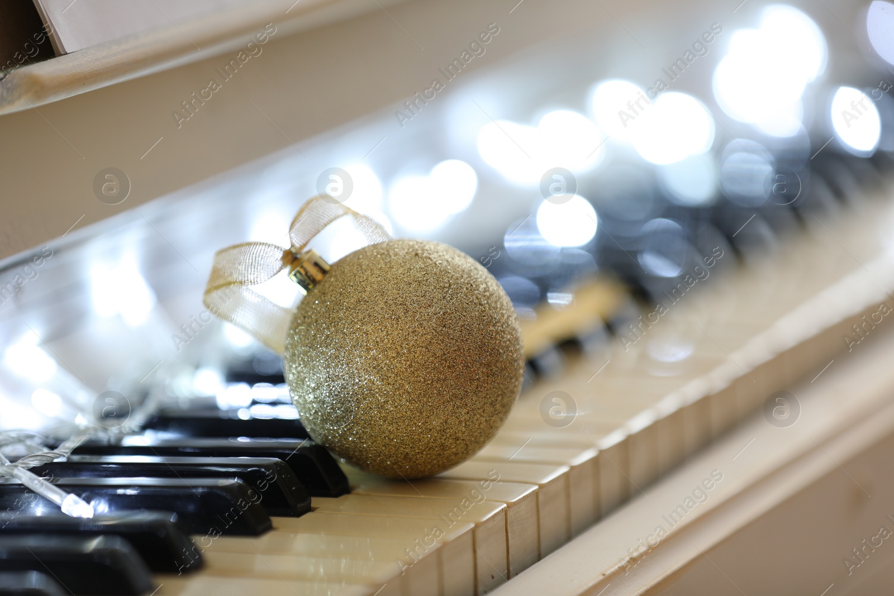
What's the camera's distance to the golden glitter bauble?
A: 197 mm
B: 136 mm
C: 284 mm
C
I'm about to grab the golden glitter bauble. How wide is it?
A: 84 mm
B: 40 mm
C: 58 mm
D: 27 mm
C
To pick up the white piano key at [467, 490], how wide is it across?
25 mm
Please report the distance between the lens and the ribbon loop.
A: 516 mm
B: 312 mm
C: 188 mm
B
